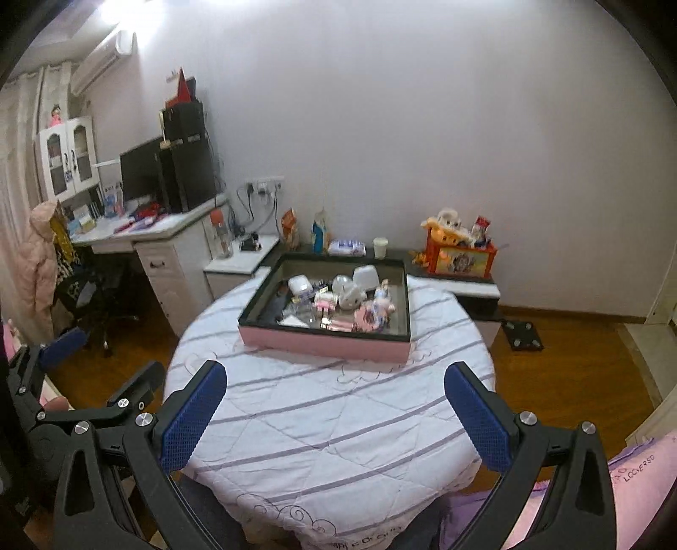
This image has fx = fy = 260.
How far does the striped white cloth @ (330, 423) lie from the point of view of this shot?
31.5 centimetres
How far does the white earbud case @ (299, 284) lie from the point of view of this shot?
52.2 centimetres
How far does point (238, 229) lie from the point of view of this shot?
148.1 centimetres
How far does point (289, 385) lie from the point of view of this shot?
36.9 centimetres
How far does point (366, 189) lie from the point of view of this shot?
125.3 centimetres
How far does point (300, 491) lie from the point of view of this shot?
23.4 centimetres
